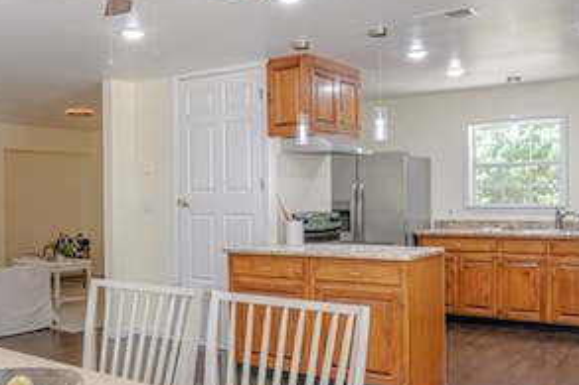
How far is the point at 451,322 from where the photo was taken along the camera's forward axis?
21.9 ft

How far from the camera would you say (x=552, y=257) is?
243 inches

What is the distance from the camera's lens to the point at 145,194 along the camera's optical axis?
19.0ft

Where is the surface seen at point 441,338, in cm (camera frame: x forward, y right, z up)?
(442, 94, -94)

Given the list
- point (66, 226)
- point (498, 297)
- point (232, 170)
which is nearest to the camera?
point (232, 170)

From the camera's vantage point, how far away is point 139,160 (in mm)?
5798

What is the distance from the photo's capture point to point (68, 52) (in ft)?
14.8

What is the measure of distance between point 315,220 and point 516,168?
8.42 feet

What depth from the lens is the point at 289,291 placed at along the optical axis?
4386 mm

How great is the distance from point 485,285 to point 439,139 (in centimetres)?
174

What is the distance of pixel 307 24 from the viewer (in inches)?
160

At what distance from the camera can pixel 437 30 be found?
14.4 ft

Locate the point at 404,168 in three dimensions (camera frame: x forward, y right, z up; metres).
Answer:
(6.57, 1.05, 0.22)

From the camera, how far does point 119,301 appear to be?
7.05 ft

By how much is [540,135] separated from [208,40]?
3966 mm

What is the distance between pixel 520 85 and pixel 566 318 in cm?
228

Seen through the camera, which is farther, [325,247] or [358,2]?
[325,247]

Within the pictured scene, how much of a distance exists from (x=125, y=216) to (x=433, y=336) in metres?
2.80

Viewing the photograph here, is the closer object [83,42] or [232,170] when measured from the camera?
[83,42]

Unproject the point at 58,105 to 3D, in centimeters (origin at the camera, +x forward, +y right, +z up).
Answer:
(716, -263, 99)

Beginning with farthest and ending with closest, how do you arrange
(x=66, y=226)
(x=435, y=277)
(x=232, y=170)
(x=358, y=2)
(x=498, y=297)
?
1. (x=66, y=226)
2. (x=498, y=297)
3. (x=232, y=170)
4. (x=435, y=277)
5. (x=358, y=2)

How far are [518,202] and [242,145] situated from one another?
3.21 m

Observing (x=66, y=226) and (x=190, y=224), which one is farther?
(x=66, y=226)
